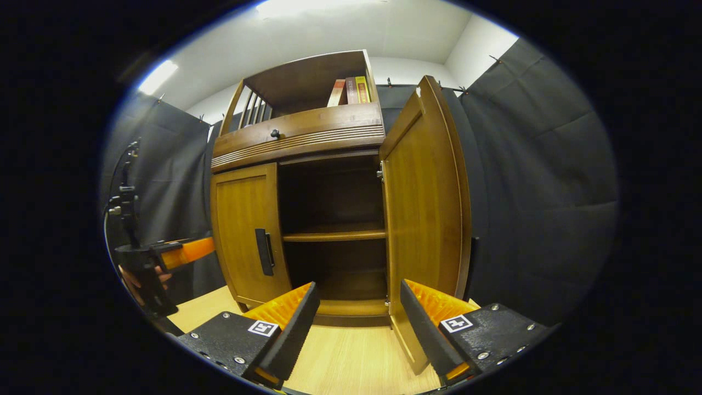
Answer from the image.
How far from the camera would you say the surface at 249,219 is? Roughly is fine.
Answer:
That's 35cm.
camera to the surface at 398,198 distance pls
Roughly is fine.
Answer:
The depth is 29cm.
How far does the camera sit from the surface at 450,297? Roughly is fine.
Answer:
9cm from the camera.
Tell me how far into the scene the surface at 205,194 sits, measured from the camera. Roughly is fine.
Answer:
The camera is 95cm from the surface at 205,194.
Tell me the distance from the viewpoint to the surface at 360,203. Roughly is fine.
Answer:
It's roughly 79cm from the lens.
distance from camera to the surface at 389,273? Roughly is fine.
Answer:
Roughly 38cm.
